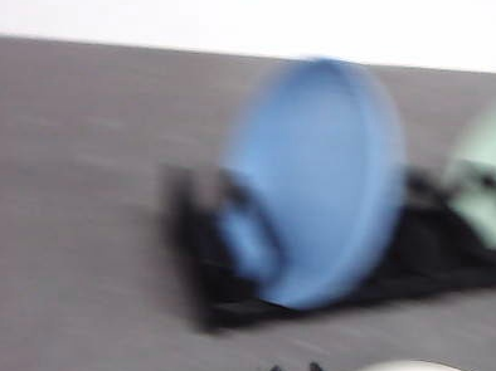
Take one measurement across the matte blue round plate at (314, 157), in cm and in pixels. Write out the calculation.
True span ≈ 20.2 cm
Edges: (304, 308), (322, 59)
Span in pixels = sqrt((322 - 304)^2 + (308 - 59)^2) = 250 px
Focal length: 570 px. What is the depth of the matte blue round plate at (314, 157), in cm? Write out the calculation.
Depth = focal length * true span / span in pixels = 570 * 20.2 / 250 = 46.1 cm
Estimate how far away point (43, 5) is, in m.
0.72
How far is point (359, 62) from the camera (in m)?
0.93
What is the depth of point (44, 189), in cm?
54.3
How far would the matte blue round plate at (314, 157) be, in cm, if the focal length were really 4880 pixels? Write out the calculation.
Depth = focal length * true span / span in pixels = 4880 * 20.2 / 250 = 394.3 cm
